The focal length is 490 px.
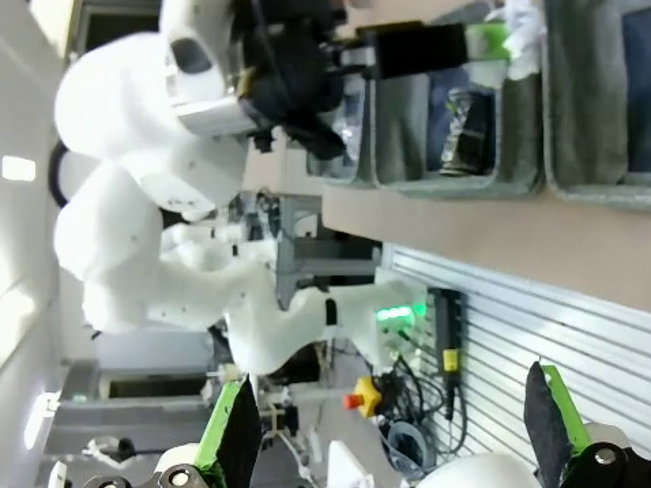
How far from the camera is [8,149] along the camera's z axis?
356.9 centimetres

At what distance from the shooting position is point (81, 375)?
5424mm

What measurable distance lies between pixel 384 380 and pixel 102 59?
3.213 ft

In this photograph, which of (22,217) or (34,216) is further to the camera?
(34,216)

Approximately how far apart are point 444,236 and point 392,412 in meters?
0.565

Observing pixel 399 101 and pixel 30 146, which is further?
pixel 30 146

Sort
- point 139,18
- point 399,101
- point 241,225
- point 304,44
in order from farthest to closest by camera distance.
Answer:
point 139,18 > point 241,225 > point 399,101 > point 304,44

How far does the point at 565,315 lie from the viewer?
65.9 centimetres

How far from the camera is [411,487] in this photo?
0.986 metres

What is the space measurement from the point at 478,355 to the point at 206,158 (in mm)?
670

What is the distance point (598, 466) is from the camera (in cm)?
8.5

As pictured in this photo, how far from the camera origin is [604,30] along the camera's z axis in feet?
1.352

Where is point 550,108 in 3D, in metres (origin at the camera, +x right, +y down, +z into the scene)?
(0.202, -0.124, 0.410)

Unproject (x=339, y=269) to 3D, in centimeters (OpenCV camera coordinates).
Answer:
(6.4, 11.4, 225.3)

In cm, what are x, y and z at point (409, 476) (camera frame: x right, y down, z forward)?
(17.9, 51.4, 101.3)

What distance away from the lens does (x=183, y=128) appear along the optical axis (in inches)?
13.25

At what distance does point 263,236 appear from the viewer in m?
2.285

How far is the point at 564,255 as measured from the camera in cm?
49.9

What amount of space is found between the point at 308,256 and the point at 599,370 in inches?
66.15

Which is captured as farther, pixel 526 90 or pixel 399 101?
pixel 399 101

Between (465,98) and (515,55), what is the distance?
13.85 inches

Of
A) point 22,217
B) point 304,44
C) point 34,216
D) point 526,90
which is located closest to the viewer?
point 304,44

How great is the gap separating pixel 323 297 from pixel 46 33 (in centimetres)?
536.7
